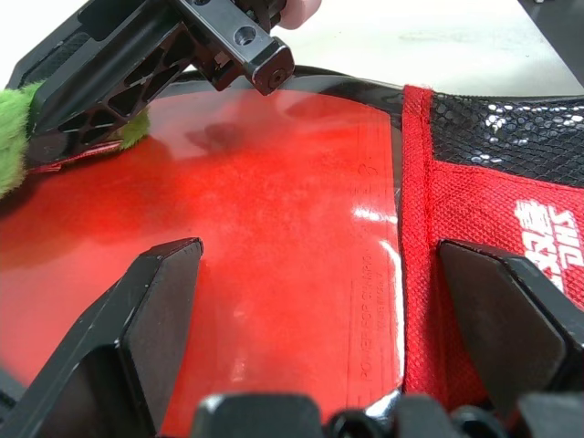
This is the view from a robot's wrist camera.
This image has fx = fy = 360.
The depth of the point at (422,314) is 9.6cm.
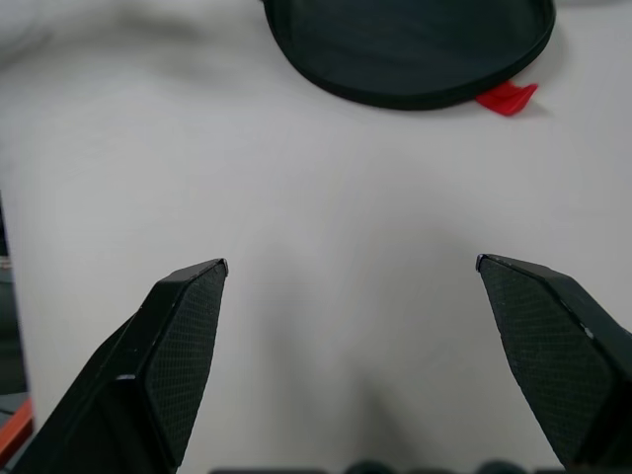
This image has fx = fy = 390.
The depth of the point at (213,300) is 9.3cm.
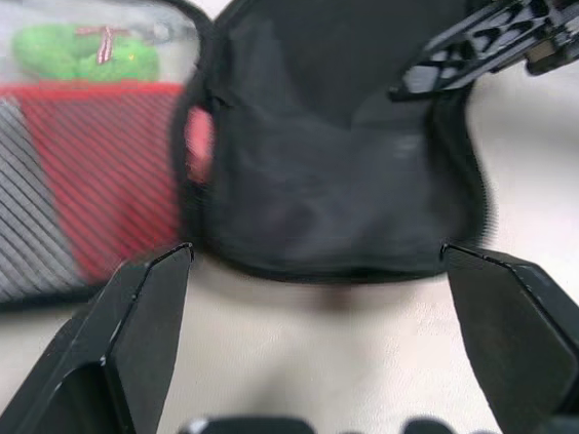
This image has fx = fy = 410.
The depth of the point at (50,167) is 17.1cm.
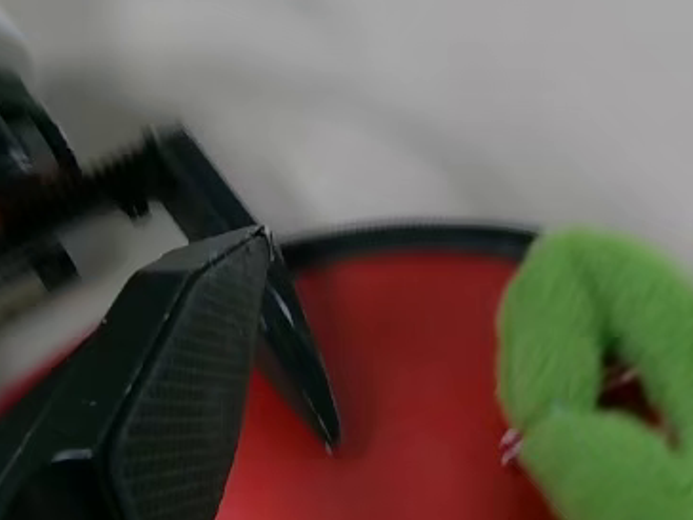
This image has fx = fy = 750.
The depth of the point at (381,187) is 22.3cm.
